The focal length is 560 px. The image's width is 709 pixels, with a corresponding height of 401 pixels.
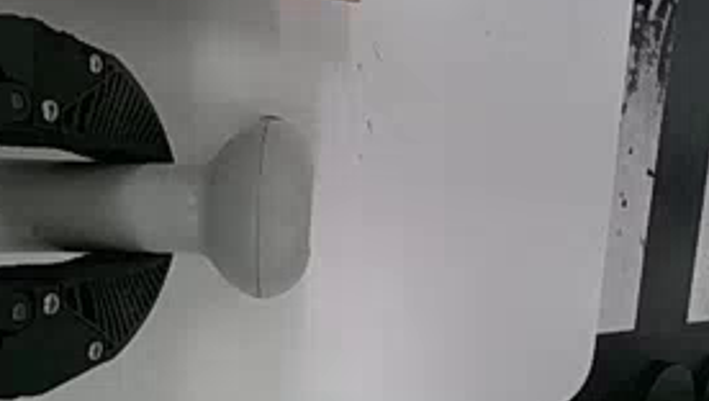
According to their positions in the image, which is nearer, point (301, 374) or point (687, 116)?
point (301, 374)

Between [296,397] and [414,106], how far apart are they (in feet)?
0.538

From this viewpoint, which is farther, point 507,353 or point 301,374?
point 507,353

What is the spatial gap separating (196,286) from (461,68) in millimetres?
186

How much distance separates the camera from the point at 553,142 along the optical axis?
1.198 feet

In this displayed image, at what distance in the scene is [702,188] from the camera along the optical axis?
1.949 meters

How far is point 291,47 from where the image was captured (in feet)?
0.857

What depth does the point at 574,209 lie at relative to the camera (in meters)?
0.384

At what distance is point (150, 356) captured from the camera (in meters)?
0.241

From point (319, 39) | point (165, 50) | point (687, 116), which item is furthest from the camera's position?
point (687, 116)

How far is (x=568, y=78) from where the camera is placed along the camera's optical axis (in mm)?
367

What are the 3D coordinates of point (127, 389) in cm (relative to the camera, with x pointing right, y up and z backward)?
(-9.8, -8.2, -23.7)

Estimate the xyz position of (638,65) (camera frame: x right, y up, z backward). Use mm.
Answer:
(843, 402, -1676)

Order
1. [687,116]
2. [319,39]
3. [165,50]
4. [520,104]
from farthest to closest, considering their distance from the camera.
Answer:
[687,116] → [520,104] → [319,39] → [165,50]

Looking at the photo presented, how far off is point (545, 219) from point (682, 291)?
1892 mm

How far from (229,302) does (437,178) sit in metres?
0.134

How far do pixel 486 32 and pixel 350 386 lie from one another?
21.4cm

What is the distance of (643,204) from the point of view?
1761mm

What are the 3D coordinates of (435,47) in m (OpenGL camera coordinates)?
(0.044, 0.084, -0.307)

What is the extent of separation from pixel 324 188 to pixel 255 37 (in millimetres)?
79

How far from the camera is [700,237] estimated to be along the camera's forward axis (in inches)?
77.53

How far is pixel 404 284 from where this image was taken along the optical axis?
0.311 m

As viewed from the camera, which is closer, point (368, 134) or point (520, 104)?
point (368, 134)
